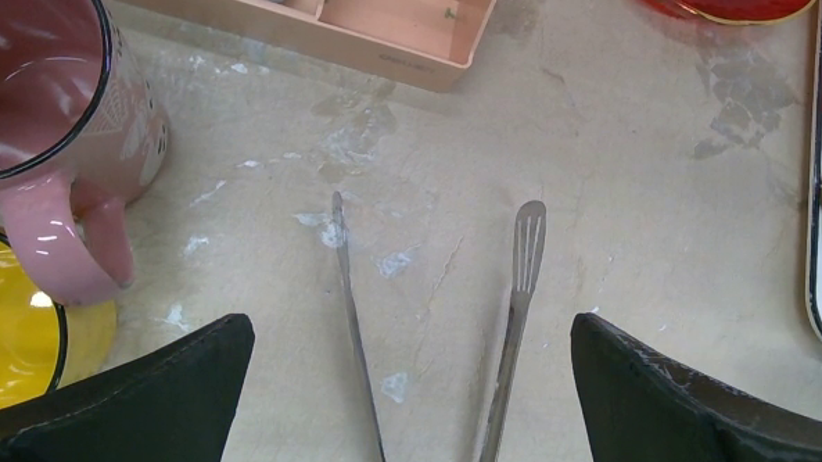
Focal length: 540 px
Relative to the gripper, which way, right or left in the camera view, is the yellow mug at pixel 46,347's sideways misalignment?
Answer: Left
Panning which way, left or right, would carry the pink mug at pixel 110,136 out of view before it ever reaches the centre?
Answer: Right
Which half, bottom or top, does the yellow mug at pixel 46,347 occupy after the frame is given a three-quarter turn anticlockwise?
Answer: Top
